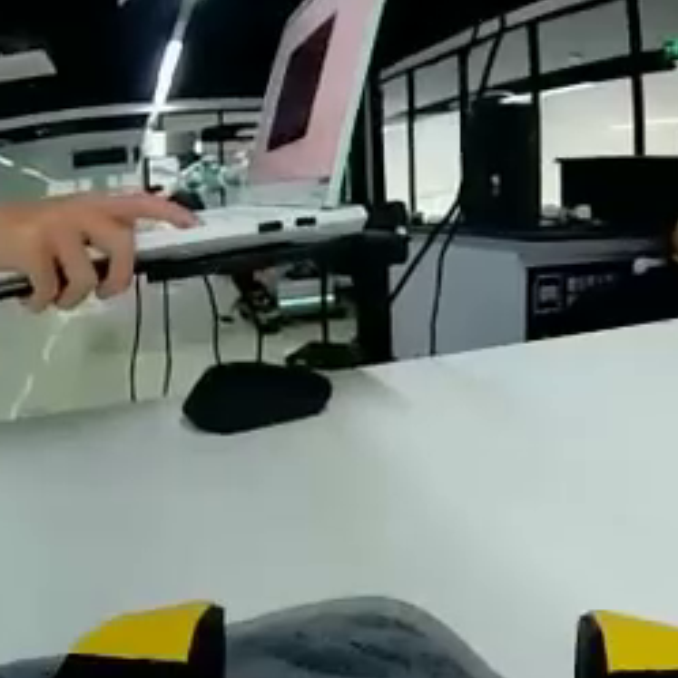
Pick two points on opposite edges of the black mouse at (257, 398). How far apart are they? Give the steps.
Actual size ≈ 9.5 cm
Edge pixels: (186, 398), (328, 398)
Apparent size = 328 - 186 = 142 px
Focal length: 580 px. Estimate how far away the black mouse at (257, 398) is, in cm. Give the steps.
Distance from the camera = focal length * actual size / apparent size = 580 * 9.5 / 142 = 38.8 cm
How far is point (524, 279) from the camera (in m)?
2.075
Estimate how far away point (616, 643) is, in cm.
8.5
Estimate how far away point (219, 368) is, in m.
0.394
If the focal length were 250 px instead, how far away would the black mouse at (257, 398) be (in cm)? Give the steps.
Distance from the camera = focal length * actual size / apparent size = 250 * 9.5 / 142 = 16.7 cm
